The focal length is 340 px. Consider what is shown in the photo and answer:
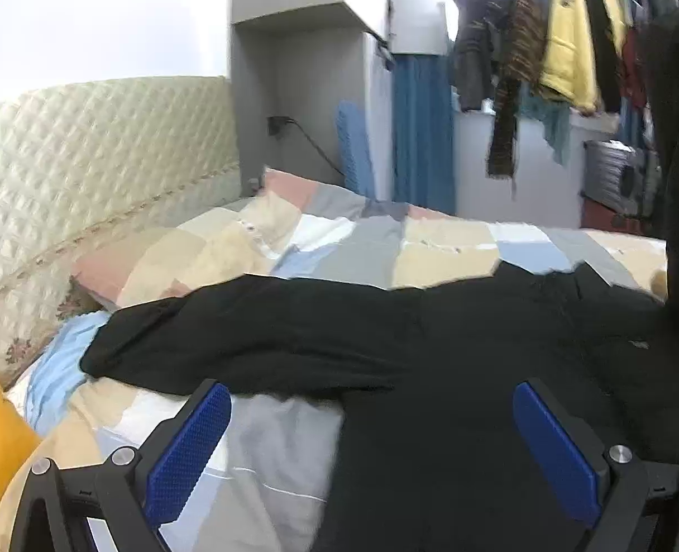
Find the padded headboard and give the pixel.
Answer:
[71,159]

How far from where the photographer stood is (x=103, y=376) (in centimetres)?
41.0

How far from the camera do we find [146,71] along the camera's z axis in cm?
79.9

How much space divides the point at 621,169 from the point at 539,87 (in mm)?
961

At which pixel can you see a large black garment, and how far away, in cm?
(434, 338), 41.7 cm

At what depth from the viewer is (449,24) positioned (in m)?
1.661

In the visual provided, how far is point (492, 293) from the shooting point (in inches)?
19.66

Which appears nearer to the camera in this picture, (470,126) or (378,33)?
(378,33)

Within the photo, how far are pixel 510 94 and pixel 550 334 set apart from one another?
128.1 cm

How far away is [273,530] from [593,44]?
163.1 centimetres

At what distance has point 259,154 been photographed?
140.6 centimetres

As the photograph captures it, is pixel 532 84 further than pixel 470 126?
No

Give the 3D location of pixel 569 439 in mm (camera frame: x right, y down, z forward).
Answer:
(58, 42, 67)

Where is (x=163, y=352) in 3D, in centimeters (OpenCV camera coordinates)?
(-23.5, 9.9, 40.7)

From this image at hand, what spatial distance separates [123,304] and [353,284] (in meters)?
0.433

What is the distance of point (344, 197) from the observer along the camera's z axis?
1.055 metres

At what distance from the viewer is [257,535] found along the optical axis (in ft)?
0.717

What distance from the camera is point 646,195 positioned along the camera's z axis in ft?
4.408

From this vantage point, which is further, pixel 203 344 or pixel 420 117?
pixel 420 117
